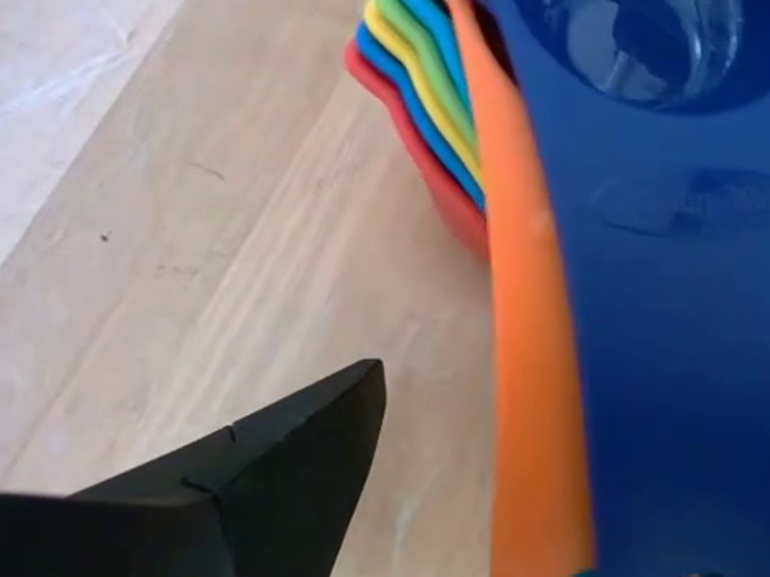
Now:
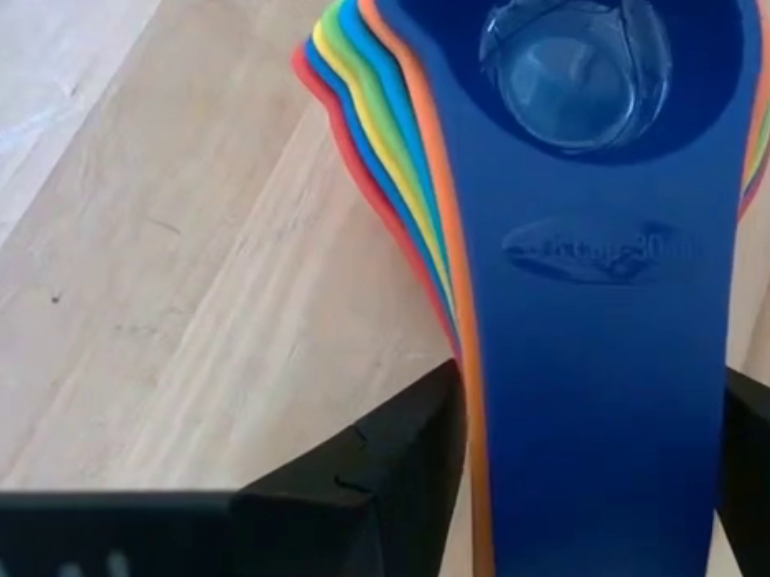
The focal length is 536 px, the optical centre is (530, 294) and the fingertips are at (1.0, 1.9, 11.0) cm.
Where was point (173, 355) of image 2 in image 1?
[213, 296]
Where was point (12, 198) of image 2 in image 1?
[68, 138]
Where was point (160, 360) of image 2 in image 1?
[201, 300]
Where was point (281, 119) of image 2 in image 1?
[326, 71]
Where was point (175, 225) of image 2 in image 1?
[220, 170]
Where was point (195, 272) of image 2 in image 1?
[237, 218]
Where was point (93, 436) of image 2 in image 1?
[134, 370]
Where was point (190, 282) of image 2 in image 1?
[232, 227]
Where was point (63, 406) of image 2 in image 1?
[107, 340]
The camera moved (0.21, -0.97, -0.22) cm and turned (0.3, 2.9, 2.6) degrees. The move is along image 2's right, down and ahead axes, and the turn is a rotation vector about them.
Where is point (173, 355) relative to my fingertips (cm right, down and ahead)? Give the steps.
In image 1: (213, 296)
Lens distortion: small
With the camera's turn undone = (213, 296) rotated by (-0.3, -2.9, -2.6) degrees = (176, 314)
Disparity in y = 314 - 355 = -41 px
Pixels from centre = 314 - 294 = 20 px
Depth = (focal length * move down - pixels from centre * move ahead) / disparity = (536 * (-0.97) - 20 * (-0.22)) / (-41) = (-519.92 - (-4.4)) / (-41) = -515.52 / (-41) = 12.6 cm
Right of the camera = (x - centre x) * depth / focal length = (173 - 530) * 12.6 / 536 = -8.4 cm
Down from the camera = (y - centre y) * depth / focal length = (355 - 294) * 12.6 / 536 = 1.4 cm
Offset = (right, down, depth) - fingertips = (-8.4, 1.4, 12.6) - (1.0, 1.9, 11.0) = (-9.4, -0.5, 1.6) cm
Between the fingers? no
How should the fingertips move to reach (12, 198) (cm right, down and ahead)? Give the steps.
In image 1: (68, 138)
Lens distortion: small
With the camera's turn undone = (68, 138) rotated by (-0.3, -2.9, -2.6) degrees = (12, 156)
Disparity in y = 156 - 198 = -42 px
Pixels from centre = 156 - 294 = -138 px
Depth = (focal length * move down - pixels from centre * move ahead) / disparity = (536 * (-0.97) - (-138) * (-0.22)) / (-42) = (-519.92 - 30.36) / (-42) = -550.28 / (-42) = 13.1 cm
Right of the camera = (x - centre x) * depth / focal length = (12 - 530) * 13.1 / 536 = -12.7 cm
Down from the camera = (y - centre y) * depth / focal length = (198 - 294) * 13.1 / 536 = -2.3 cm
Offset = (right, down, depth) - fingertips = (-12.7, -2.3, 13.1) - (1.0, 1.9, 11.0) = (-13.7, -4.2, 2.1) cm
Between the fingers? no
